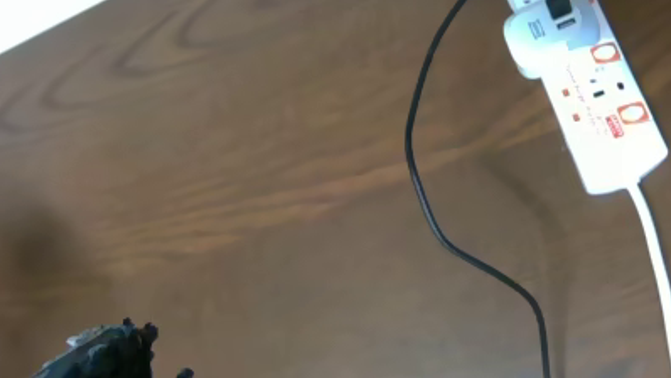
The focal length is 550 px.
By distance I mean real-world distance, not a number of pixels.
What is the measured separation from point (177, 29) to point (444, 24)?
1.040ft

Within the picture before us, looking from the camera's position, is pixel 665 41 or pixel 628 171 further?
pixel 665 41

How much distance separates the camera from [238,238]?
546 mm

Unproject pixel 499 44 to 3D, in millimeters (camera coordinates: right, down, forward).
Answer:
(146, -128, 467)

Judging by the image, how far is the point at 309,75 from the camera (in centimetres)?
54.7

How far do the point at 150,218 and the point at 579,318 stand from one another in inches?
16.84

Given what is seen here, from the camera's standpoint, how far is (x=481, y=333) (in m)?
0.43

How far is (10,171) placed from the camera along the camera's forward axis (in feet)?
2.32

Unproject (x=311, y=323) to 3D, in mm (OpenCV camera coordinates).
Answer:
(-20, 117, 495)

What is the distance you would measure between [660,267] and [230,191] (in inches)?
15.32

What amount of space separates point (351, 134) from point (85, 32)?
40.2cm

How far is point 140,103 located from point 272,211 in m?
0.22

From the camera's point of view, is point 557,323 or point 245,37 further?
point 245,37

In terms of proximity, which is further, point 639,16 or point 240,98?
point 240,98

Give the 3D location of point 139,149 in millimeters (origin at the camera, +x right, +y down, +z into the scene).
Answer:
(-212, -45, 625)

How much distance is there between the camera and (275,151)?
0.55 metres

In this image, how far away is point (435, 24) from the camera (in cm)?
49.8

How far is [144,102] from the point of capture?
636 mm

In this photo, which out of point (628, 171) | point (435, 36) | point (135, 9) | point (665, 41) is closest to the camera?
point (628, 171)

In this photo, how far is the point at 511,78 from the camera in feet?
1.50

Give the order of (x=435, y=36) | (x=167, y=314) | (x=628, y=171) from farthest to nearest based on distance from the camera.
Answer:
(x=167, y=314), (x=435, y=36), (x=628, y=171)

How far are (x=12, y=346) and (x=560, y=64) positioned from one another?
631 mm

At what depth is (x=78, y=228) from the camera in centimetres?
63.8
